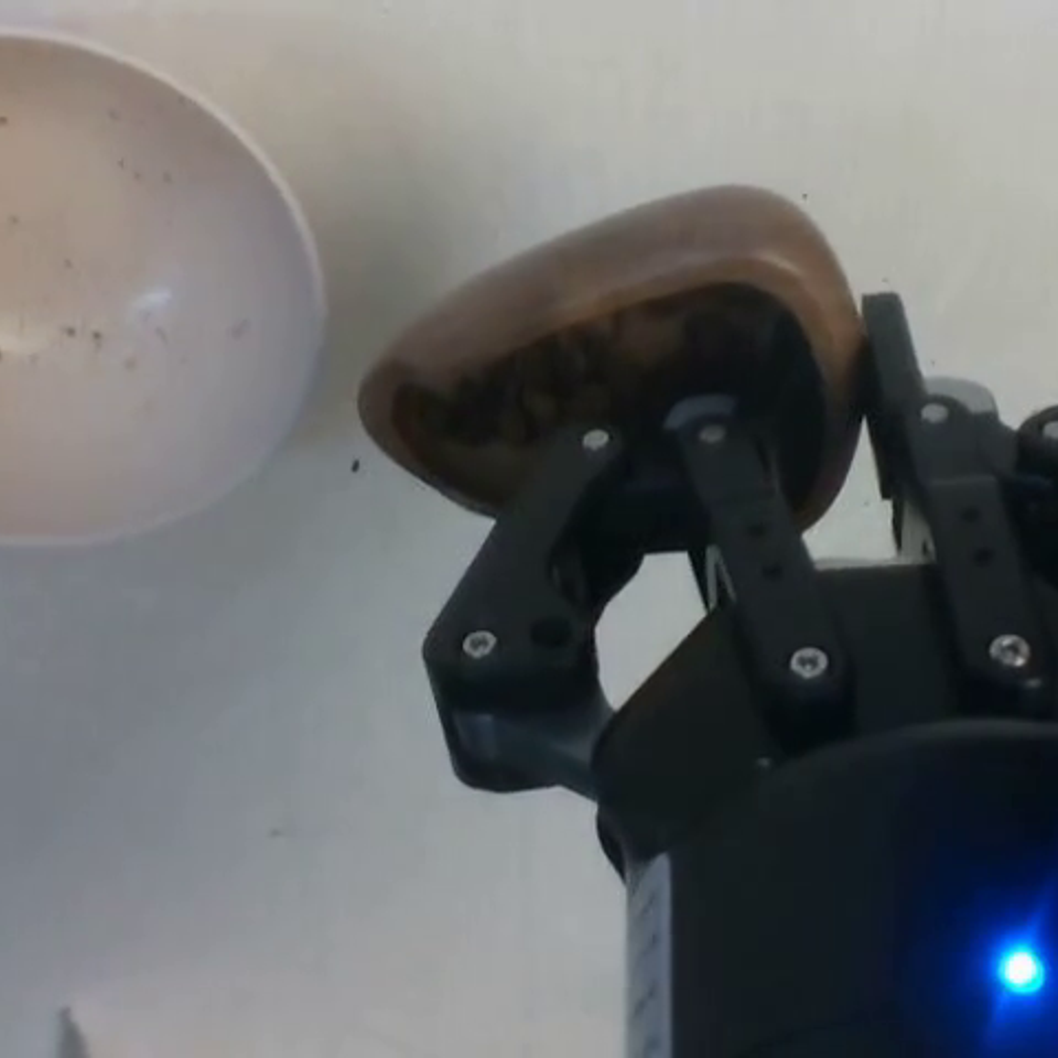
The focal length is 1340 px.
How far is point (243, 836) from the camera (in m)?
0.466
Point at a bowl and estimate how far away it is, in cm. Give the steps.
Position in the image: (135, 287)
Opposite edges: (136, 65), (136, 530)
Span in the image = 530 − 65 = 465 px
Real span ≈ 10.7 cm
Depth = focal length × real span ÷ span in the image = 1340 × 10.7 ÷ 465 = 30.8 cm
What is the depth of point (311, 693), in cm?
43.9
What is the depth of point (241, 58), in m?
0.321
